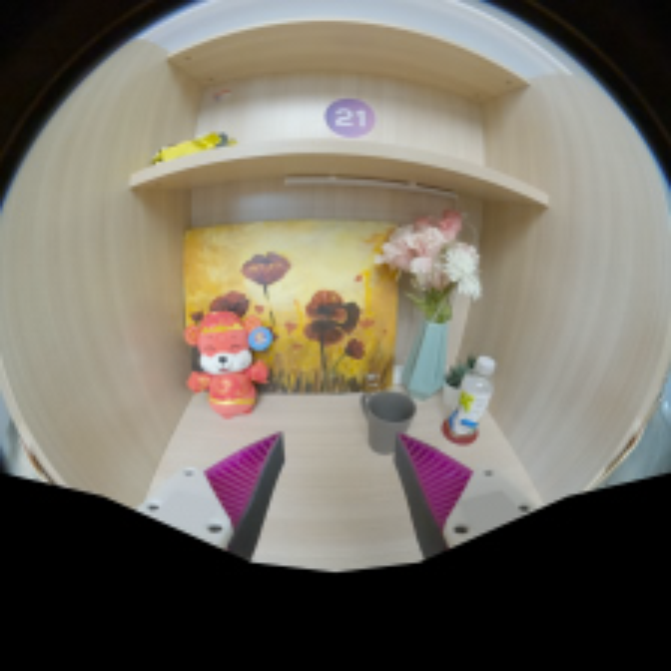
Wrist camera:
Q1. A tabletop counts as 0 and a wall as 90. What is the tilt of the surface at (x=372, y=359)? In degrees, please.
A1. 79

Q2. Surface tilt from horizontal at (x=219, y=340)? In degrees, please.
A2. 58

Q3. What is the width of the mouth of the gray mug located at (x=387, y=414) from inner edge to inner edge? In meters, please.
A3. 0.080

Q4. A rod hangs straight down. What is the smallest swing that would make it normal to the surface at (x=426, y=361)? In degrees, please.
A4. 82

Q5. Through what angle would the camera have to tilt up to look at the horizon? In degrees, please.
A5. 26

